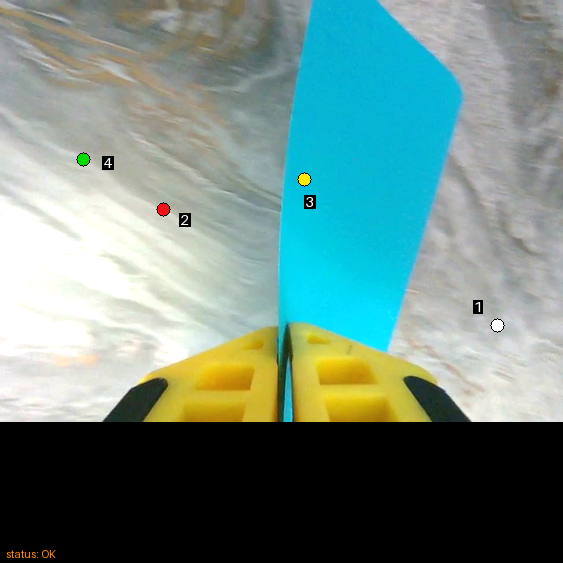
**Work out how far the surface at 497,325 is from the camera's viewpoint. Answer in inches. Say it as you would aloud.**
Seven inches

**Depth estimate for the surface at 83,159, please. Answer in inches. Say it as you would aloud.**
Four inches

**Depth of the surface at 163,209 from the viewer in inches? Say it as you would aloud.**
Four inches

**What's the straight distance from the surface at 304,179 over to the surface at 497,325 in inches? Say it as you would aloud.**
Five inches

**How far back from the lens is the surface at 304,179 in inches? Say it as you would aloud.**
Five inches

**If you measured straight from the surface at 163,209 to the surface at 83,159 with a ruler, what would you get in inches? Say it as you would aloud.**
One inch

